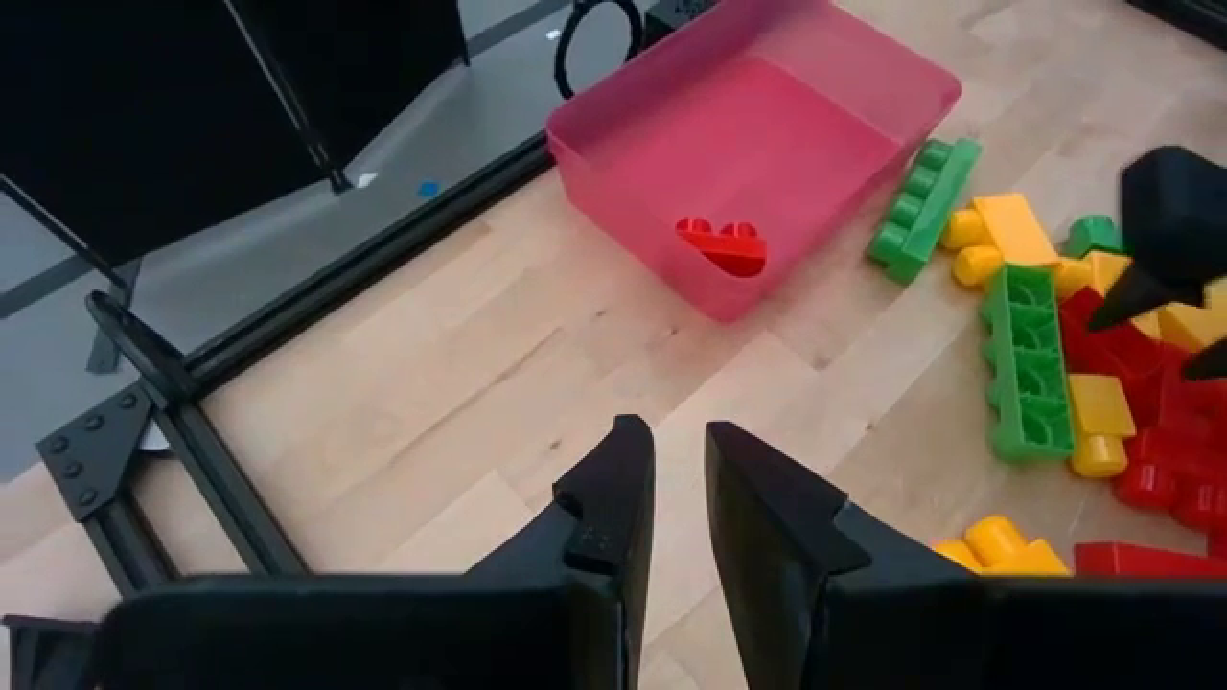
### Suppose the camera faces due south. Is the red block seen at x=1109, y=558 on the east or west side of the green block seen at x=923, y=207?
west

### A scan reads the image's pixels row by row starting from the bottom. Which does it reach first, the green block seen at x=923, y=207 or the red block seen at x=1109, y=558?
the red block

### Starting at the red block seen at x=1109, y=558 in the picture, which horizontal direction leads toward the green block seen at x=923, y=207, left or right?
left

